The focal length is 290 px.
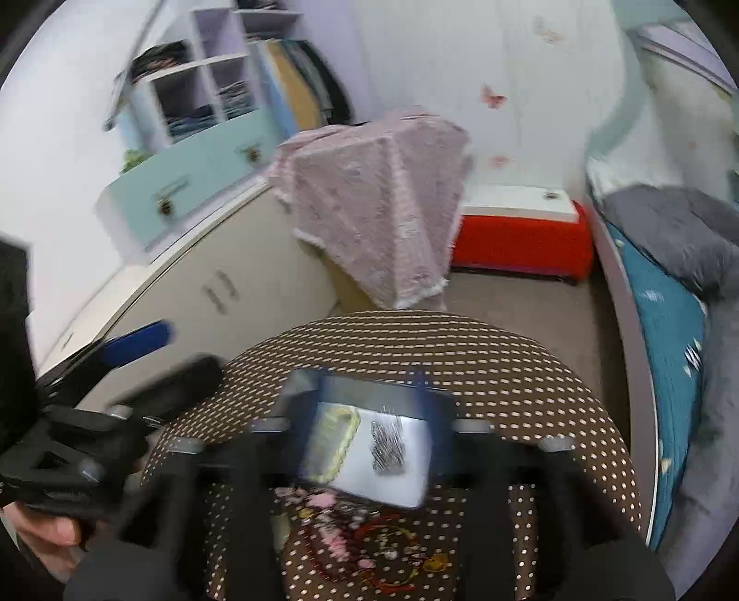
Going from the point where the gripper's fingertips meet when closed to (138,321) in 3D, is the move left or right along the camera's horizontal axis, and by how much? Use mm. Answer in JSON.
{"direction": "left", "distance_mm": 609}

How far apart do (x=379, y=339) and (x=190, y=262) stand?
0.664m

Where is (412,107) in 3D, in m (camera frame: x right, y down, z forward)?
(0.229, -0.994, 1.206)

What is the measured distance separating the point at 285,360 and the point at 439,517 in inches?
10.17

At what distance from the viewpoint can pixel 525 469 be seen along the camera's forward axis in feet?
0.218

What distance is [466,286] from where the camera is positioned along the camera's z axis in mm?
1368

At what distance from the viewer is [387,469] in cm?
16.4

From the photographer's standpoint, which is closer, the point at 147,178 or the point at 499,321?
the point at 147,178

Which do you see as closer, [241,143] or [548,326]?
[241,143]

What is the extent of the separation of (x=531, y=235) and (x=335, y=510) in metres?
1.281

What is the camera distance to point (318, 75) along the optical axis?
1.029 metres

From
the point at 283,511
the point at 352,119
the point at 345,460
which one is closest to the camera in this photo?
the point at 345,460

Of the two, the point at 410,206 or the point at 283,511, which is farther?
the point at 410,206

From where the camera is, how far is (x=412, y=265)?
0.918m

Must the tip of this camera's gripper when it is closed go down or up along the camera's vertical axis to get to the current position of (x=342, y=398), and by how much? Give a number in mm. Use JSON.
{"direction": "down", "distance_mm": 41}

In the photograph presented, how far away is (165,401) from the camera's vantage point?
0.076 m

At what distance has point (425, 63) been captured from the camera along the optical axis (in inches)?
40.20

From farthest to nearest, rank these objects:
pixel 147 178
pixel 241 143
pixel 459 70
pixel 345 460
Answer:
pixel 459 70
pixel 241 143
pixel 147 178
pixel 345 460

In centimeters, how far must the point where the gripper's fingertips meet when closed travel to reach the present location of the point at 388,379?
17.5

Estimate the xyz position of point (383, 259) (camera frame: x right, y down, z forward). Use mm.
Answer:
(56, -152, 1026)

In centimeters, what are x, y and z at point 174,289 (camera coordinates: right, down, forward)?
(-54.4, -3.4, 67.2)

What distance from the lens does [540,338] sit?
1.033 meters

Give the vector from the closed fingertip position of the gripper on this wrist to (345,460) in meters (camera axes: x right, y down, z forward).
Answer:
(-0.016, 0.073, 0.046)

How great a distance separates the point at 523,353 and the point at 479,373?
0.179ft

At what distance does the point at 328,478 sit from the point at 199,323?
0.762 meters

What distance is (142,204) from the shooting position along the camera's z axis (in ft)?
1.991

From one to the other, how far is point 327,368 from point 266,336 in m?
0.774
